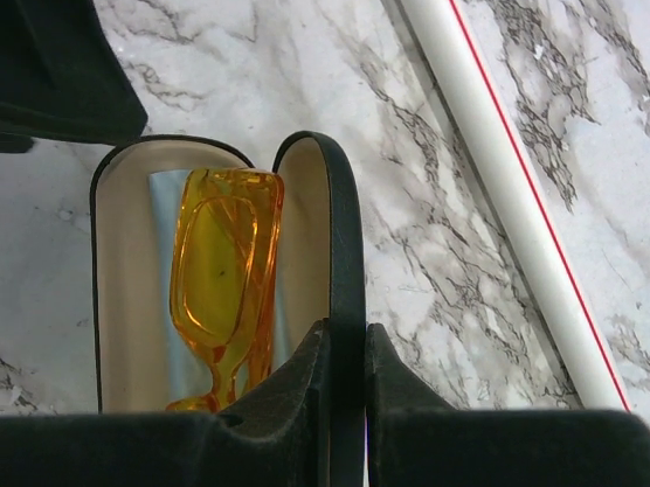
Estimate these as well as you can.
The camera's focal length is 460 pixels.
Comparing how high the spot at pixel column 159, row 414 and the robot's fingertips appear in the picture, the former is lower.
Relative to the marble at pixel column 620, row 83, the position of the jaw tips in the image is lower.
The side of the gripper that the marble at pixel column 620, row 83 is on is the right.
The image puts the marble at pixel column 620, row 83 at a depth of 280 millimeters.
